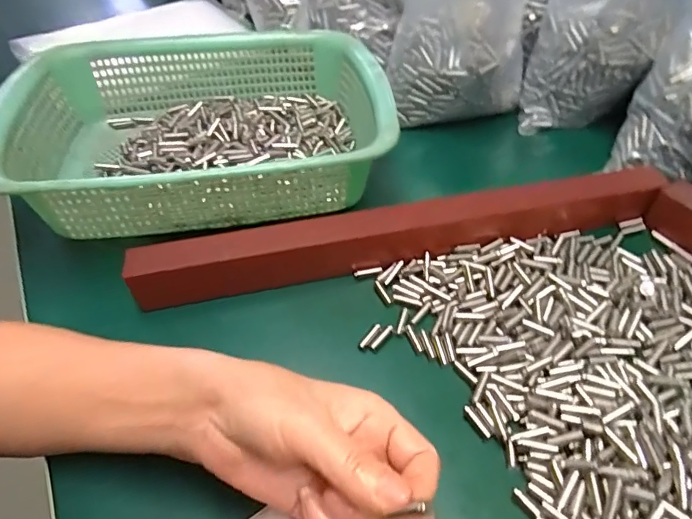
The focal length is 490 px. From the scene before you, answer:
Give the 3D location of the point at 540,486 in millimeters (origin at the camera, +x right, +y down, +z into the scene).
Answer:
(103, 120, 252)

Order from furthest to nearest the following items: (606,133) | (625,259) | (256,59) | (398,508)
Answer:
(256,59) > (606,133) > (625,259) > (398,508)

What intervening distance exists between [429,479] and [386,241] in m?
0.17

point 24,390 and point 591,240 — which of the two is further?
point 591,240

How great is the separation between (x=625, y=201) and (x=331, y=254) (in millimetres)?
233

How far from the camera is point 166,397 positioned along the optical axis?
0.24 metres

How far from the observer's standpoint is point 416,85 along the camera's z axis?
0.46 metres

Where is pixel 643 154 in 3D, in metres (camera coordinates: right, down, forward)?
(0.253, -0.089, 0.402)

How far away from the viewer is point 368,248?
1.137 feet

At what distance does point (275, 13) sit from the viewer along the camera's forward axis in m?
0.59

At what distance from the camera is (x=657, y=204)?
36.1 centimetres

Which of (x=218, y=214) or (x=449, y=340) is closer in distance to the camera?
(x=449, y=340)

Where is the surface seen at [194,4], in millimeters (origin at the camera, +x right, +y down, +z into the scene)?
(-198, -334, 646)

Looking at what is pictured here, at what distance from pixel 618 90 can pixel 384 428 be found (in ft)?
1.29

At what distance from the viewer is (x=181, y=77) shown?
0.61 meters

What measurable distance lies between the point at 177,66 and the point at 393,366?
1.578 feet

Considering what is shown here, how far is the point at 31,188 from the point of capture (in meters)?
0.31

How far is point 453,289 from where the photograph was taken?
343 millimetres

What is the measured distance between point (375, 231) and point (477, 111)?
8.70 inches

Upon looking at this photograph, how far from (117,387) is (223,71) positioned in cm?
47.6

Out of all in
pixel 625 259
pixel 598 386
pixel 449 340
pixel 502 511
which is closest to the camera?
pixel 502 511

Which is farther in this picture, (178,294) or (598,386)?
(178,294)

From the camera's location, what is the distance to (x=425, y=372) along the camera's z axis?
0.31 metres
